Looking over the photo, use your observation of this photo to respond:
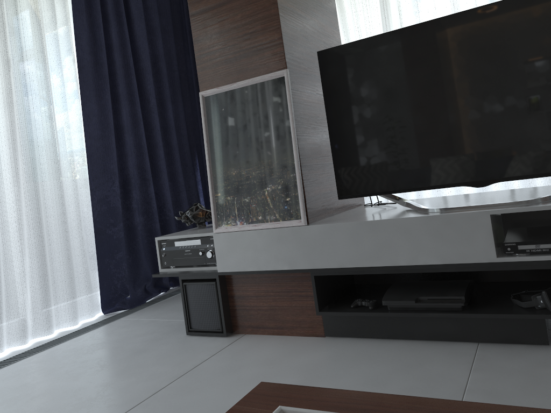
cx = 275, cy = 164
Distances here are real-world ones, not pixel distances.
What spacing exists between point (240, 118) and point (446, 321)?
4.08 feet

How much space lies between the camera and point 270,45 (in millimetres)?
2180

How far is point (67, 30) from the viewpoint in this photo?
3162mm

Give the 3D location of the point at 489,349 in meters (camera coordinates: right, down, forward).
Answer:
(0.78, 0.68, 1.73)

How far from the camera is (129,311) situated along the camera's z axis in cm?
312

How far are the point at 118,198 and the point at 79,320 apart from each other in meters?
0.82

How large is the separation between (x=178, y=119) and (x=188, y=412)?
2.79 meters

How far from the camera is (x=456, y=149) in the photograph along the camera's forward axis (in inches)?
76.9

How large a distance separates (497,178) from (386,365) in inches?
33.0

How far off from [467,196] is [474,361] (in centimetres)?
96

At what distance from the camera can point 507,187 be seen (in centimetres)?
307

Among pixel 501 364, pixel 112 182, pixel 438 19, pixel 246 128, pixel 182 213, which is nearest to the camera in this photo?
pixel 501 364

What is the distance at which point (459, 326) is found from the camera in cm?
183

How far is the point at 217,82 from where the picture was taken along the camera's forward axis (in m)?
2.33

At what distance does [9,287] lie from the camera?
8.64ft

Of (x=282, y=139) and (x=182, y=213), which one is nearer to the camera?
(x=282, y=139)

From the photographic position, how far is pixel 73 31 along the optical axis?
324cm

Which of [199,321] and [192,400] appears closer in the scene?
[192,400]

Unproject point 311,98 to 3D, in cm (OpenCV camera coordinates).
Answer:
(18, -32, 234)

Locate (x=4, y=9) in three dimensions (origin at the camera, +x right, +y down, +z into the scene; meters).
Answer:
(-1.58, -0.90, 2.76)

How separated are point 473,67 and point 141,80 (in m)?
2.58

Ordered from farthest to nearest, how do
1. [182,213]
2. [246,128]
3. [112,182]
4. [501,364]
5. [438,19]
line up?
[112,182], [182,213], [246,128], [438,19], [501,364]

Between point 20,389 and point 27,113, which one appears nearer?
point 20,389
